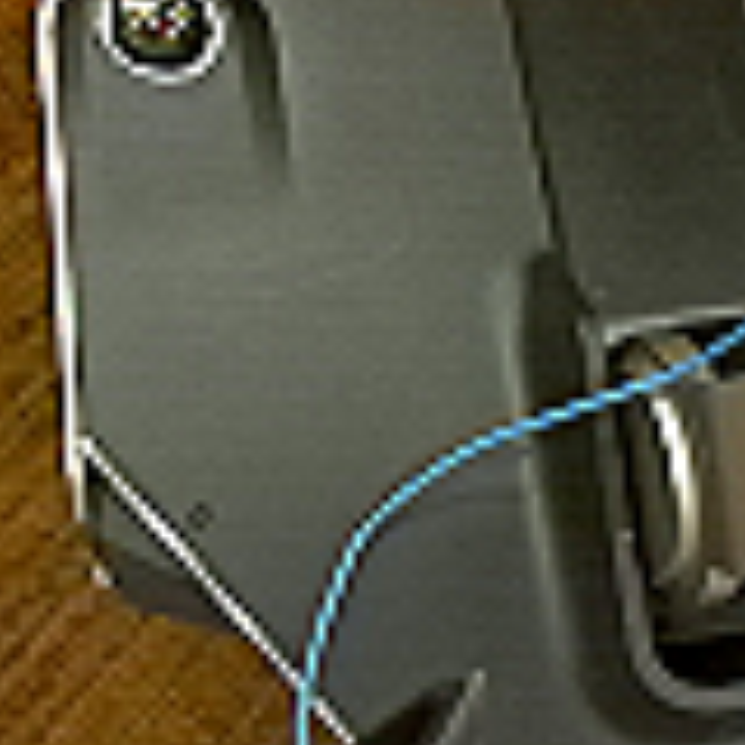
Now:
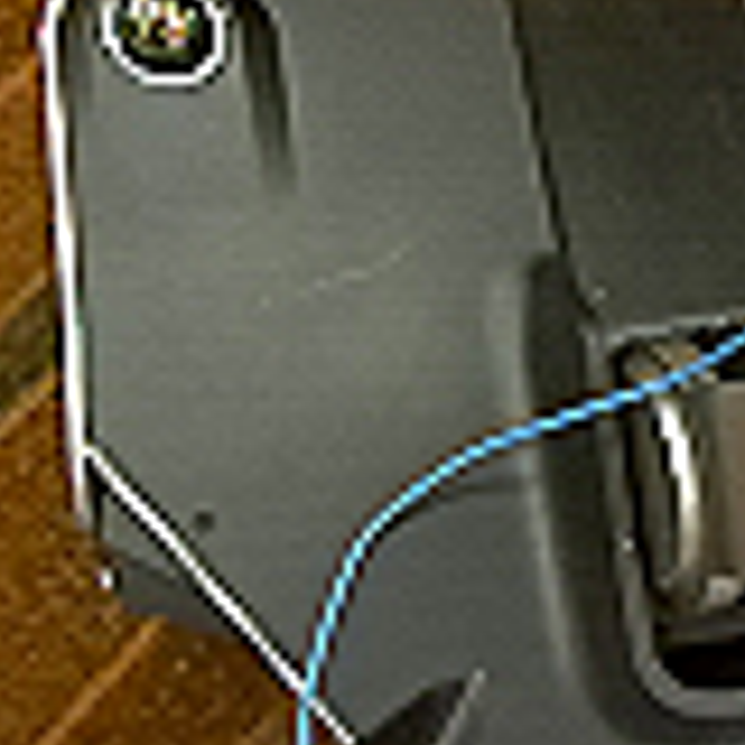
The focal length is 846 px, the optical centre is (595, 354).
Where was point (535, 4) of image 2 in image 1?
[534, 3]
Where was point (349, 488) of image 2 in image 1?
[347, 482]
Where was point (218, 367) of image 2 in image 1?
[216, 364]
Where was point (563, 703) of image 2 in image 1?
[562, 701]
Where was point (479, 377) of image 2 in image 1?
[478, 374]
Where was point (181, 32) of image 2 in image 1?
[174, 25]
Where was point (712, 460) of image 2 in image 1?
[710, 457]
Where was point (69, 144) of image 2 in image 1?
[67, 140]
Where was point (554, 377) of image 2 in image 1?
[552, 373]
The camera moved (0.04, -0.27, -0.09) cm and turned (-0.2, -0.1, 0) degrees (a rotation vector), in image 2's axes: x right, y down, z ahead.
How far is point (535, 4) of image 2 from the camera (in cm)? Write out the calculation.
Same point in image 1: (534, 3)
Lens distortion: small
Without the rotation = (534, 3) rotated by (0.2, 0.1, 0) degrees = (535, 0)
Parallax in y = 0 - 4 = -4 px, too small to triangulate
Estimated depth ≈ 52.3 cm
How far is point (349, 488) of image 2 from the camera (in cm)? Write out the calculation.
Same point in image 1: (347, 482)
Lens distortion: small
Without the rotation = (347, 482) rotated by (0.2, 0.1, 0) degrees = (349, 479)
Parallax in y = 479 - 488 = -9 px, too small to triangulate
Estimated depth ≈ 38.9 cm
